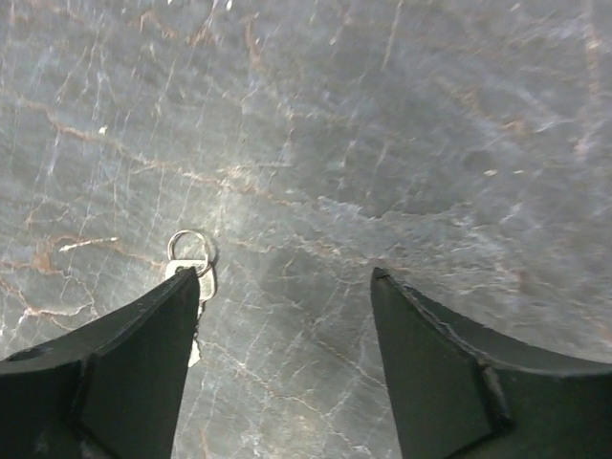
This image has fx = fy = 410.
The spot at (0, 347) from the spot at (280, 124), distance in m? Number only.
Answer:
0.192
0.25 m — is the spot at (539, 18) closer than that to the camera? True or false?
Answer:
true
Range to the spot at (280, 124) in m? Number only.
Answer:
0.197
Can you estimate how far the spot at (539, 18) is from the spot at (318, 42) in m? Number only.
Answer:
0.097
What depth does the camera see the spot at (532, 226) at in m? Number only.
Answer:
0.185
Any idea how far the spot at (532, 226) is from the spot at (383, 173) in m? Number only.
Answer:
0.069
